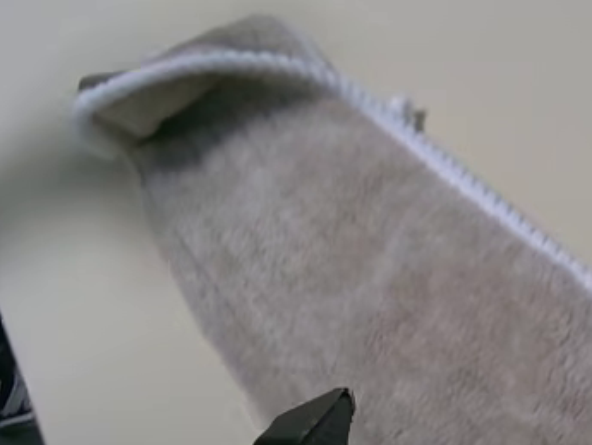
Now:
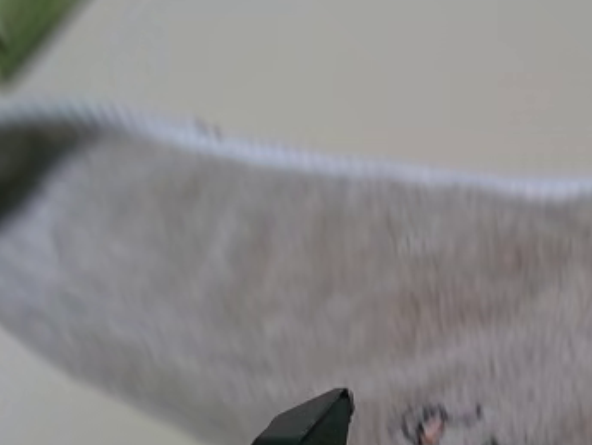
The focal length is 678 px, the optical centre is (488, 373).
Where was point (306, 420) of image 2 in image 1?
on the gripper
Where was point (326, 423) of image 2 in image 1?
on the gripper
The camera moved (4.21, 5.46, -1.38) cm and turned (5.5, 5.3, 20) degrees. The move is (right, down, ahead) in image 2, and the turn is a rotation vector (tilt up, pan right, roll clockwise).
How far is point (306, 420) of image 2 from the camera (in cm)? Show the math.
Same point in image 1: it moves with the camera, so can't triangulate
Depth by eye ≈ 11.2 cm
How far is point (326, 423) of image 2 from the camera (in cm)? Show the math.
Same point in image 1: it moves with the camera, so can't triangulate
Depth by eye ≈ 11.4 cm
